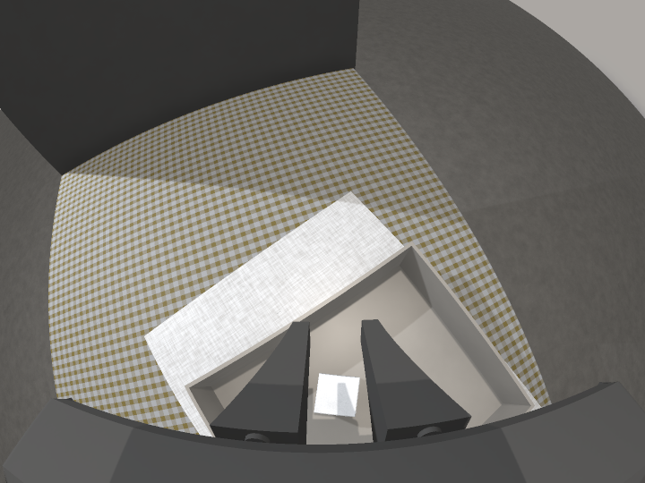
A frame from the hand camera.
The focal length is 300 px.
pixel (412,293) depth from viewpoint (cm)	30.4
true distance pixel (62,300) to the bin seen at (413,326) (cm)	46.8
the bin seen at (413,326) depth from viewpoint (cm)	28.9
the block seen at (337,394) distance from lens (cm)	23.1
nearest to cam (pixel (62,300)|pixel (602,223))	pixel (62,300)
